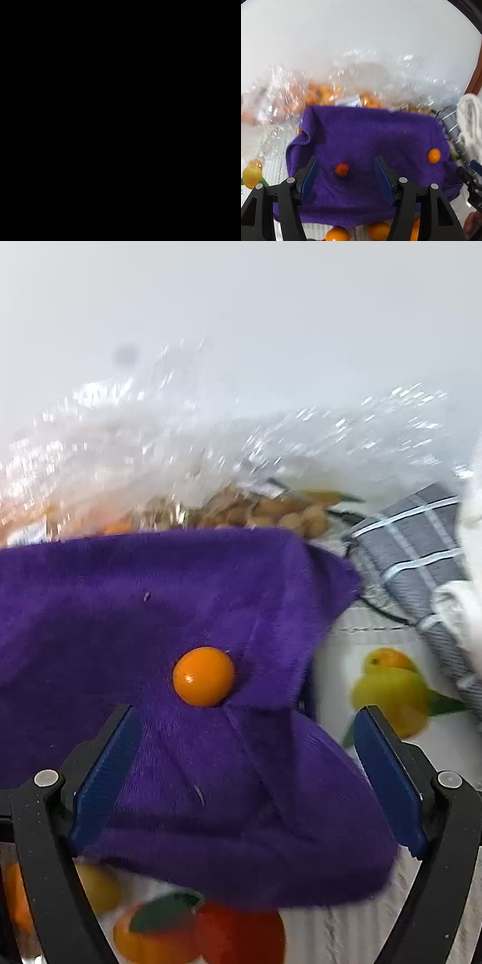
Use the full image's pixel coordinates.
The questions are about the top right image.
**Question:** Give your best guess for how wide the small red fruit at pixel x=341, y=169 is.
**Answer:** 0.8 in

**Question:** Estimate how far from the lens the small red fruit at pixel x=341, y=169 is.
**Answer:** 6.5 in

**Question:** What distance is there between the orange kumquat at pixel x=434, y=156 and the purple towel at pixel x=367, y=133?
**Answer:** 6.3 in

